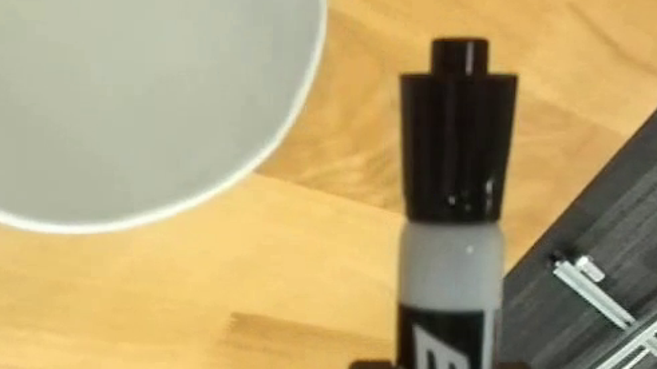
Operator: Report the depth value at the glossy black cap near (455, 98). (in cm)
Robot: 15.4 centimeters
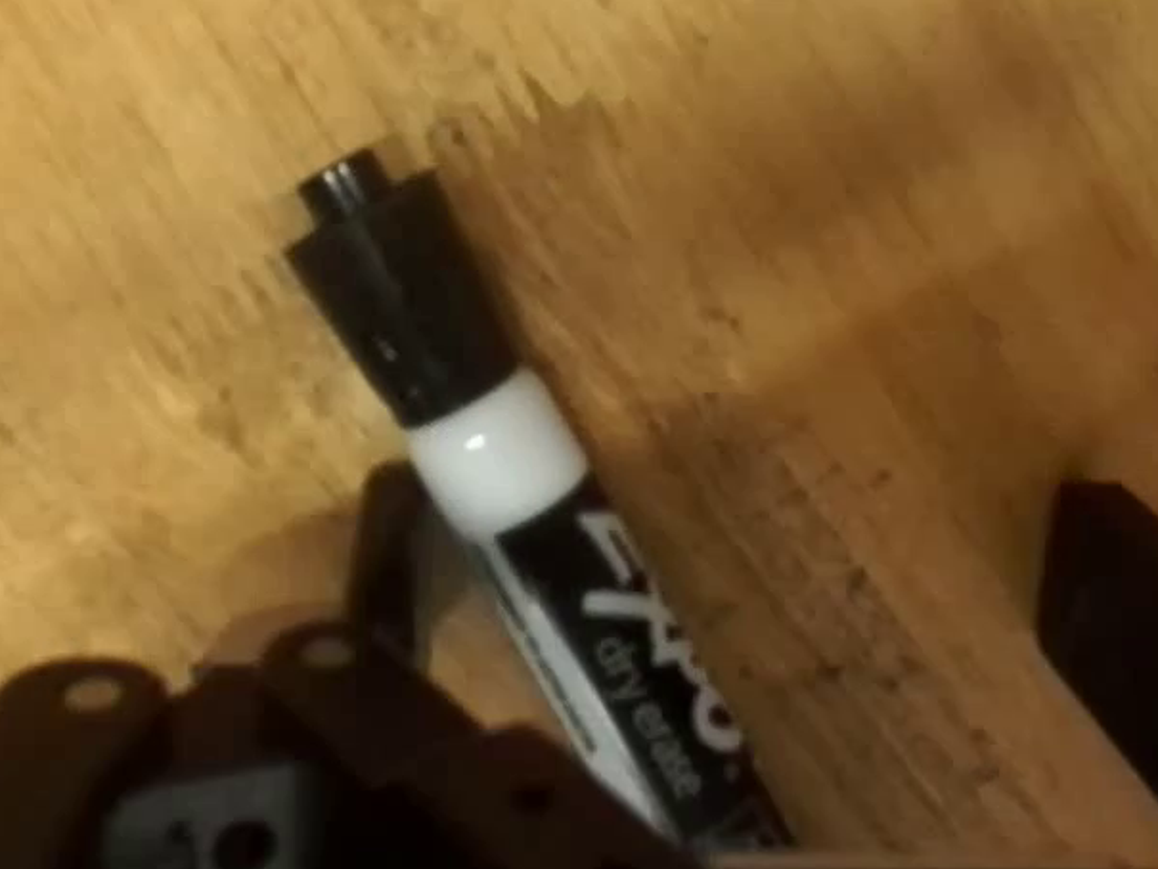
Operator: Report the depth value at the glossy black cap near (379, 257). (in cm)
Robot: 14.2 centimeters
